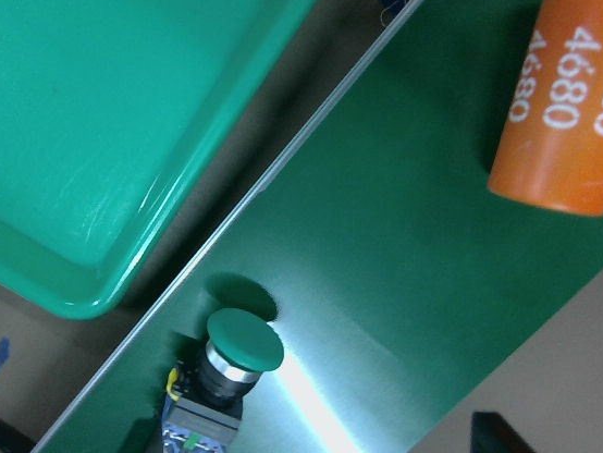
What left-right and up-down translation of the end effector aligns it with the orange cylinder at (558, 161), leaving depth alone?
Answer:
Jog 9.5 cm right and 8.7 cm up.
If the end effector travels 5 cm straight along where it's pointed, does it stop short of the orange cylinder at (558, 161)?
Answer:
No
